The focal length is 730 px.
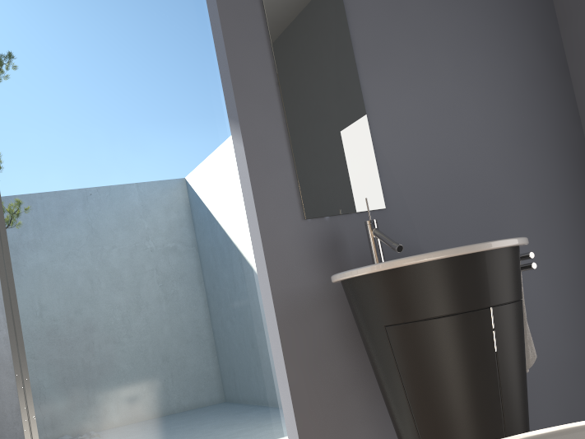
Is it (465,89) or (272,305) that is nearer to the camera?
(272,305)

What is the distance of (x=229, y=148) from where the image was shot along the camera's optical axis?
2.80 m

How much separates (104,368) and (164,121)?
3.04 feet

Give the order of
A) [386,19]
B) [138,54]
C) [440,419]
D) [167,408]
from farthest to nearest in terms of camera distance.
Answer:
[386,19] > [138,54] > [167,408] > [440,419]

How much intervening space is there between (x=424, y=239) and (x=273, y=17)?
1052 millimetres

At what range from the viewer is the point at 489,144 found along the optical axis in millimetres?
3165

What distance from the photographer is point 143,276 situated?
8.42 feet

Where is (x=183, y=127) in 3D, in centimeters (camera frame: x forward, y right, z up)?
(274, -41, 35)

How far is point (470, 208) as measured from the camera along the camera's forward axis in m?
3.06

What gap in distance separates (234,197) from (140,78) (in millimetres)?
558

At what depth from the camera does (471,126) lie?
10.3 feet

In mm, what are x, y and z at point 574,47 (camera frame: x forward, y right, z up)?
(3397, 1281, 779)

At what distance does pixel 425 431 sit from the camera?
7.22 ft

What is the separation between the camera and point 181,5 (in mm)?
2833

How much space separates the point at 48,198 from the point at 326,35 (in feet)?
4.11

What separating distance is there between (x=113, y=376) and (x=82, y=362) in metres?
0.11

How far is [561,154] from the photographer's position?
3.32m

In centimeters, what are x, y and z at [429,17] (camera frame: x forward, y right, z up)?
(316, 58, 86)

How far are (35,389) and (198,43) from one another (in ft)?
4.64

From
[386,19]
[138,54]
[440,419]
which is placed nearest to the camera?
[440,419]

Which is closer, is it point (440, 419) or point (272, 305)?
point (440, 419)

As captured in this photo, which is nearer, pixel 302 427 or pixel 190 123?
pixel 302 427

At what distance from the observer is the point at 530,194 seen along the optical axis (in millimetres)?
3202
